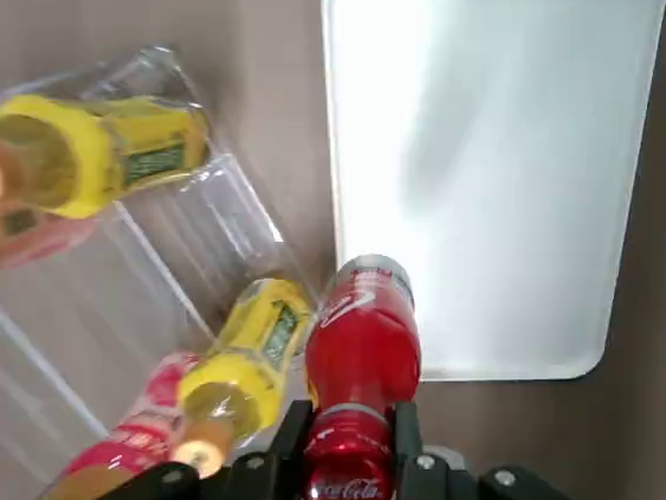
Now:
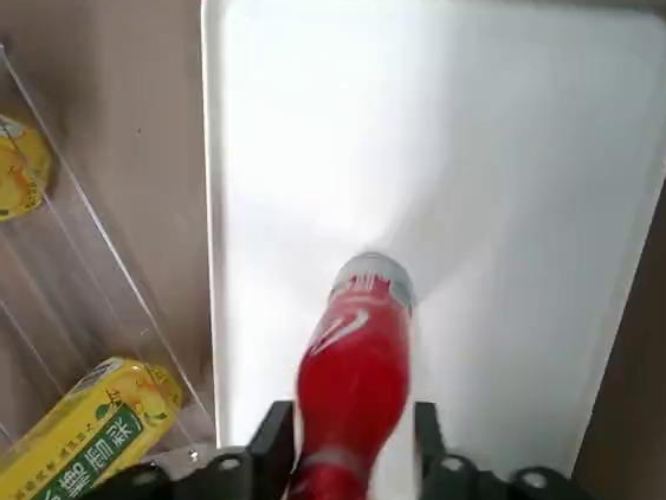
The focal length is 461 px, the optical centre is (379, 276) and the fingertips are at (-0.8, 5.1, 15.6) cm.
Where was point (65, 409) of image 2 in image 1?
[243, 312]
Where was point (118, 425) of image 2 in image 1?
[287, 317]
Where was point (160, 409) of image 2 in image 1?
[304, 308]
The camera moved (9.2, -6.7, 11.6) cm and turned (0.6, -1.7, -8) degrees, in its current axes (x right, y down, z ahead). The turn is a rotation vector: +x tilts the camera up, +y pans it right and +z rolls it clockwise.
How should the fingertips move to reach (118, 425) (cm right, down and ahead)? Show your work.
Match in image 1: (287, 317)
Lens distortion: small
Without the rotation = (287, 317) rotated by (-0.6, 1.7, 8) degrees = (296, 309)
Parallax in x = 296 - 118 = 178 px
Pixels from centre = 296 - 379 = -83 px
Depth = (focal length * move right - pixels from centre * move ahead) / parallax = (461 * 9.2 - (-83) * 11.6) / 178 = (4241.2 - (-962.8)) / 178 = 5204 / 178 = 29.2 cm
Right of the camera: about -16.7 cm
Down from the camera: about 9.6 cm
From the fingertips = (right, down, depth) - fingertips = (-16.7, 9.6, 29.2) - (-0.8, 5.1, 15.6) = (-15.9, 4.5, 13.6) cm
Between the fingers? no
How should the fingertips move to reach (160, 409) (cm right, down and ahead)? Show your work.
Match in image 1: (304, 308)
Lens distortion: small
Without the rotation = (304, 308) rotated by (-0.6, 1.7, 8) degrees = (314, 303)
Parallax in x = 314 - 160 = 154 px
Pixels from centre = 314 - 379 = -65 px
Depth = (focal length * move right - pixels from centre * move ahead) / parallax = (461 * 9.2 - (-65) * 11.6) / 154 = (4241.2 - (-754)) / 154 = 4995.2 / 154 = 32.4 cm
Right of the camera: about -15.6 cm
Down from the camera: about 9.4 cm
From the fingertips = (right, down, depth) - fingertips = (-15.6, 9.4, 32.4) - (-0.8, 5.1, 15.6) = (-14.8, 4.3, 16.8) cm
Between the fingers? no
